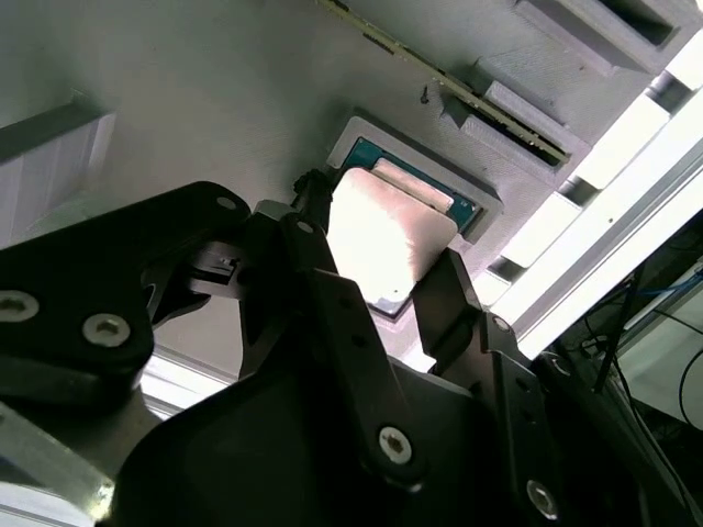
[INFO] far object the spot at pixel (203, 45) vs the spot at pixel (316, 293): the spot at pixel (203, 45)
[INFO] the spot at pixel (639, 350) camera distance: 111.7 cm
[INFO] farther-by the spot at pixel (261, 113) vs the spot at pixel (274, 316): 4.1 cm
